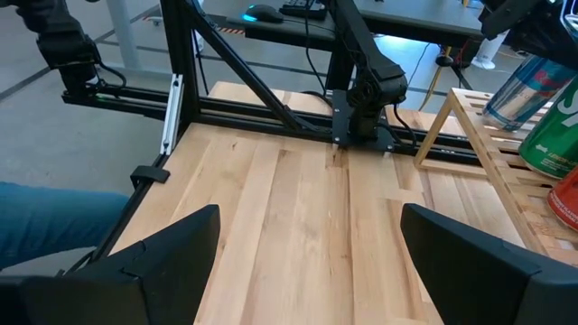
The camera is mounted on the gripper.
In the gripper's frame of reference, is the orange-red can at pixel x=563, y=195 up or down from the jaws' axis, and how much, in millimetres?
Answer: 71 down
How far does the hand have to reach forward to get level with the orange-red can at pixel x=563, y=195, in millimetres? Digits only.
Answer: 156
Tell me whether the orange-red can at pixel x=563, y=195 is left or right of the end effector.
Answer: right
